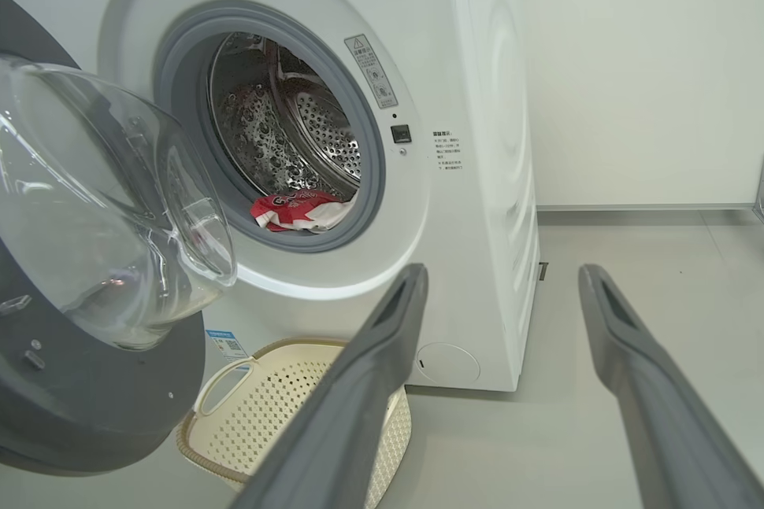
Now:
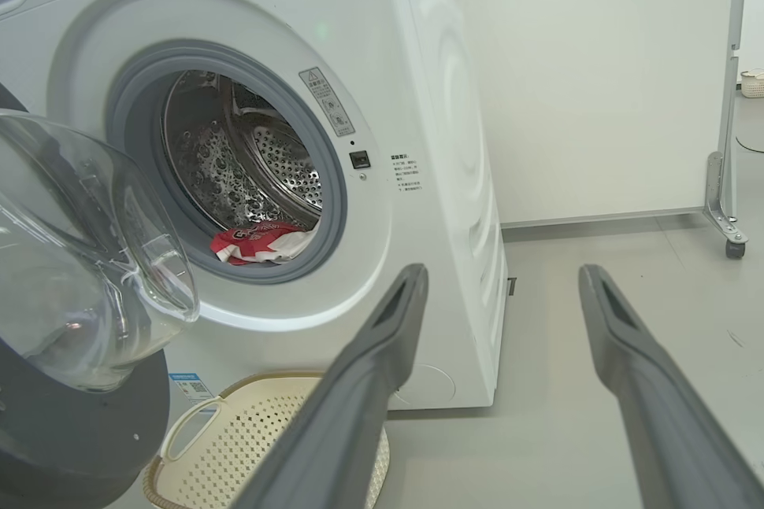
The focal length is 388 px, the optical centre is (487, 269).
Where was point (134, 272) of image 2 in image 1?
[174, 235]
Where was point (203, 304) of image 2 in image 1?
[241, 267]
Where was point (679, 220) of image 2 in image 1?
[725, 216]
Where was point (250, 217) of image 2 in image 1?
[290, 183]
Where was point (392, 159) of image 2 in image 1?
[434, 135]
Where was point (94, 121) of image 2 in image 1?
[143, 80]
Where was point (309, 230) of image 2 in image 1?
[346, 201]
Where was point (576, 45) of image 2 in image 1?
[633, 21]
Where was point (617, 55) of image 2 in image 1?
[677, 34]
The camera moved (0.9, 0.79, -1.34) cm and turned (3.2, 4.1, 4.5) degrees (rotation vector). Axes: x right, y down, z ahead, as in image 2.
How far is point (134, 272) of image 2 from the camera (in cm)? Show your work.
Match in image 1: (174, 235)
Lens distortion: too large to triangulate
Depth ~ 36.0 cm
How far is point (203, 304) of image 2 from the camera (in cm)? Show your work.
Match in image 1: (241, 267)
Lens distortion: small
With the camera's turn undone = (241, 267) rotated by (-3.2, -4.1, -4.5) degrees = (201, 311)
Shift in y = 311 - 304 = 7 px, too small to triangulate
Depth ~ 59.1 cm
